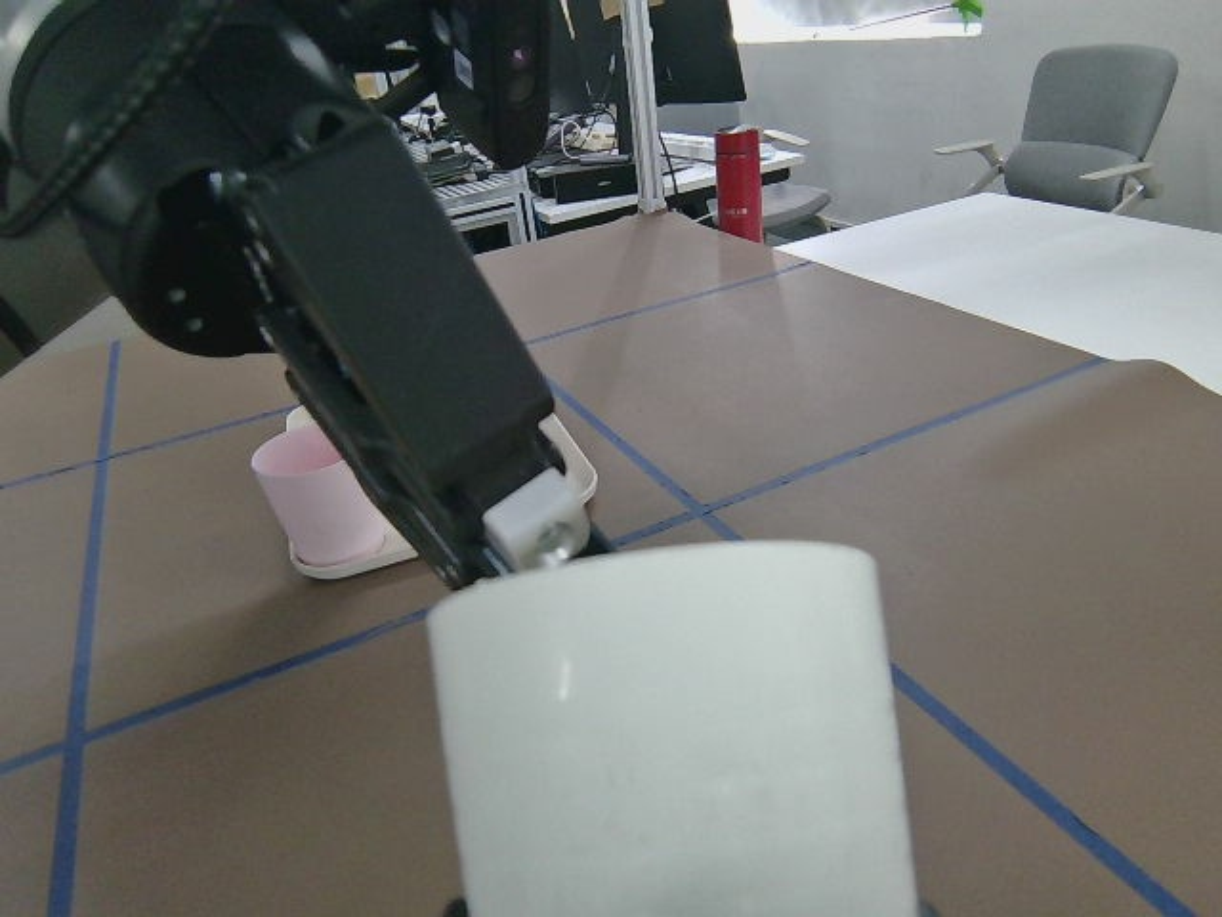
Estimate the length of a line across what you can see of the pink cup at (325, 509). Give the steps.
True span ≈ 9.8 cm
Endpoints: (287, 432), (351, 559)
Span in pixels = √((351 − 287)² + (559 − 432)²) = 142 px
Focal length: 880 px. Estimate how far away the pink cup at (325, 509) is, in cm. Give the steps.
Depth = focal length × true span / span in pixels = 880 × 9.8 / 142 = 60.7 cm
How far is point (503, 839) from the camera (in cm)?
11.7
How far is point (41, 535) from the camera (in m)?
0.700
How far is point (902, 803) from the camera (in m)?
0.127
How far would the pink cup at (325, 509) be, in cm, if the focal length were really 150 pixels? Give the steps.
Depth = focal length × true span / span in pixels = 150 × 9.8 / 142 = 10.4 cm
